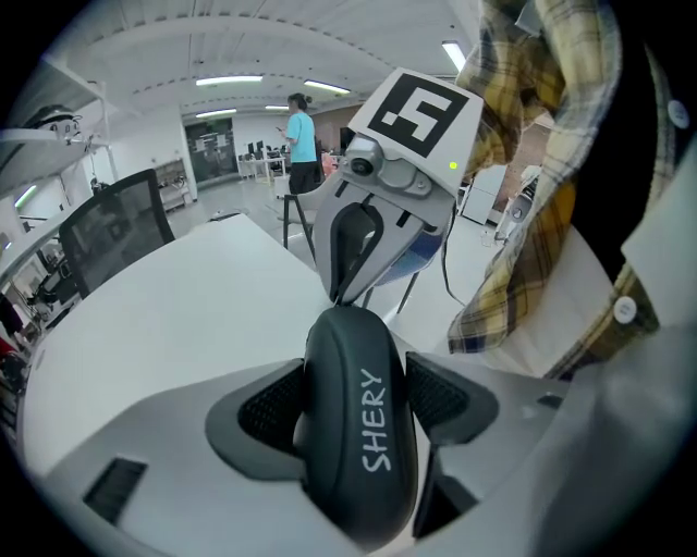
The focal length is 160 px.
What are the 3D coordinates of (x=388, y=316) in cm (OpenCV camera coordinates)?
(26.8, 28.7, 115.8)

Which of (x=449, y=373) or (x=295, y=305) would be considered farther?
(x=295, y=305)

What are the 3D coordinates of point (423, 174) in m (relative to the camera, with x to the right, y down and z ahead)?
(0.052, -0.075, 0.103)

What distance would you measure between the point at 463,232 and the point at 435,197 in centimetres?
304.2

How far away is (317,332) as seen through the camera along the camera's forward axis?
0.377 feet

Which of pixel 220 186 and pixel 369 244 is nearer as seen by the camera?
pixel 369 244

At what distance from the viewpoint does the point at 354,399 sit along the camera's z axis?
0.077 meters

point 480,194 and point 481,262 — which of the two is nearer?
point 481,262

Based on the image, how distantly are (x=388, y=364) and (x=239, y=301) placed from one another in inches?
7.17

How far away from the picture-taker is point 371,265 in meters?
0.135

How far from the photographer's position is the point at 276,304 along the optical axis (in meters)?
0.181

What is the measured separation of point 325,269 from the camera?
0.152 m

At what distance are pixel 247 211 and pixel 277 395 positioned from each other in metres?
3.330

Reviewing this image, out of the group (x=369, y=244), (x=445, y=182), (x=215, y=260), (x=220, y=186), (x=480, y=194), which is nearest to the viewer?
(x=445, y=182)

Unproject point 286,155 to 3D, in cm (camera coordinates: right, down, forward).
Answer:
(-175.8, -334.0, 374.9)

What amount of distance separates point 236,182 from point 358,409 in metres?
6.561

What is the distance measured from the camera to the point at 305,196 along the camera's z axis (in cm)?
99.9

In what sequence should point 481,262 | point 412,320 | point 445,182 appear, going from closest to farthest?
point 445,182
point 412,320
point 481,262

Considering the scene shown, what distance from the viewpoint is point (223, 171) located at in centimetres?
388.8

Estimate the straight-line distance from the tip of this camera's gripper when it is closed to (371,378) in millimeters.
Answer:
23

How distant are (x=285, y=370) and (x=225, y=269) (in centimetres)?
21.6

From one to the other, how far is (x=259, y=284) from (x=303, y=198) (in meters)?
0.982

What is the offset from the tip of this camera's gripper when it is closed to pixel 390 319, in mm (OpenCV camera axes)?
(272, 253, 1028)

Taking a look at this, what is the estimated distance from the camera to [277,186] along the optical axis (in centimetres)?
281.6

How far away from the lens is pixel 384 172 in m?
0.111

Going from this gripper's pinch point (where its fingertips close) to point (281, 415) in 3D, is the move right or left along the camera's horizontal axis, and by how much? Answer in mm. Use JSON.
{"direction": "left", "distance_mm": 47}

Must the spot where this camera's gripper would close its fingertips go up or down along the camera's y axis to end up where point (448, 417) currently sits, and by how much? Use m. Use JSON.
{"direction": "down", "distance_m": 0.019}
